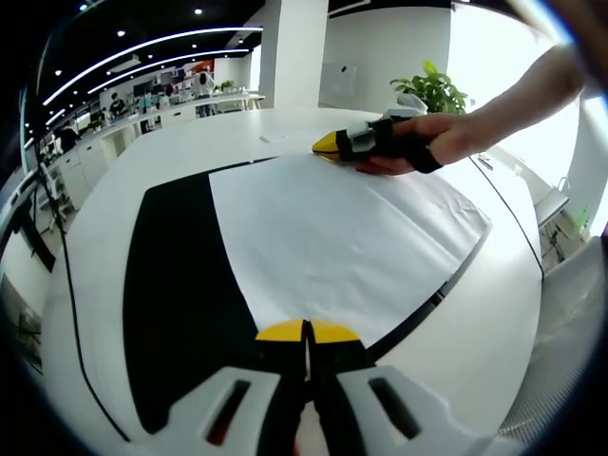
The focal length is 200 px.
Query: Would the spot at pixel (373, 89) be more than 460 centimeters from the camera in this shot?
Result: nope
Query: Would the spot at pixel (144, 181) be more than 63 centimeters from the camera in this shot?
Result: nope
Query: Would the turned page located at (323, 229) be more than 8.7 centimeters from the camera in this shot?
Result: yep
